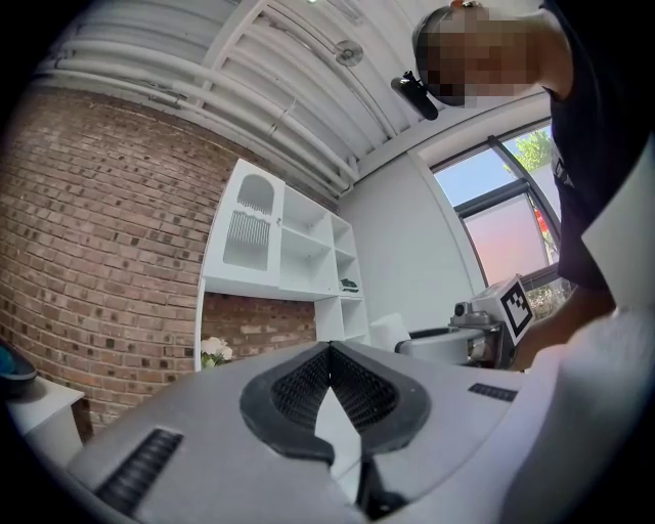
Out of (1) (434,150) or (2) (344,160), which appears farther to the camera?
(2) (344,160)

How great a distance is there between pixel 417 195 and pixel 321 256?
1132 millimetres

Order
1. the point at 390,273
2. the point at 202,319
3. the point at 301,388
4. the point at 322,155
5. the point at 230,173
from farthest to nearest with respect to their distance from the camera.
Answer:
the point at 322,155, the point at 390,273, the point at 230,173, the point at 202,319, the point at 301,388

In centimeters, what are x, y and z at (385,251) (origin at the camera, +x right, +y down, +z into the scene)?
(54.6, -9.6, 144.5)

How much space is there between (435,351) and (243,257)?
660mm

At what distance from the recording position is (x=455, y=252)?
103.6 cm

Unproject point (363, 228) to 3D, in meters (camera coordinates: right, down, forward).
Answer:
(0.387, -0.361, 1.673)

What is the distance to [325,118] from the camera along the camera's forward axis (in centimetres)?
131.3

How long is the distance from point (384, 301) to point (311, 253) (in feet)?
2.570

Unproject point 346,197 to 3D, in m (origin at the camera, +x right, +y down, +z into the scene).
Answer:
(0.235, -0.864, 1.981)

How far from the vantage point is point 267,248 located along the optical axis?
27.03 inches

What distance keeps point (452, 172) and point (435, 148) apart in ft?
1.150

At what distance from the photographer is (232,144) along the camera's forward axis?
1.077 meters

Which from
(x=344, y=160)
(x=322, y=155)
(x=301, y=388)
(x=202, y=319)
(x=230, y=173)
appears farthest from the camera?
(x=344, y=160)

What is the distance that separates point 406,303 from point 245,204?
4.402ft

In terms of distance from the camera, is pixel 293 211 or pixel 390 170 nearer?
pixel 293 211

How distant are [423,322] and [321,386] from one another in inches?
51.25

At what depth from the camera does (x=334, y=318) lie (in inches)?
37.61

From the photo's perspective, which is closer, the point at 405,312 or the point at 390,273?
the point at 405,312

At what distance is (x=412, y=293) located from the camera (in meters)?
1.185

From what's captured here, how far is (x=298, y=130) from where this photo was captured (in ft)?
3.570

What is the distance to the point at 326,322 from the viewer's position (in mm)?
988

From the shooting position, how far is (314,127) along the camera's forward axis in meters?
1.406
